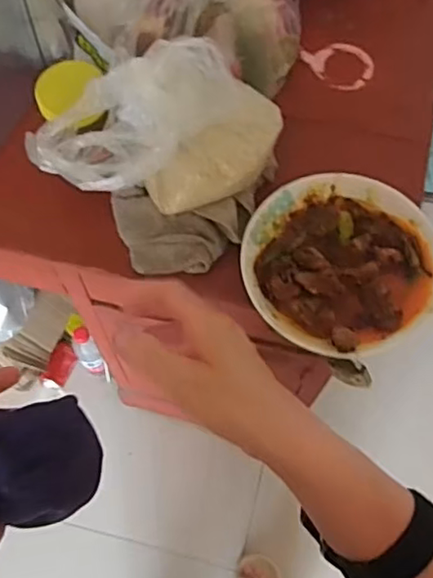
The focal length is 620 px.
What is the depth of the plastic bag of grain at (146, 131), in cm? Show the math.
Endpoints: (47, 173), (213, 40)
Actual size ≈ 20.0 cm
Size in pixels = √((213 − 47)² + (173 − 40)²) = 213 px
Distance = focal length × actual size / size in pixels = 620 × 20.0 / 213 = 58.2 cm
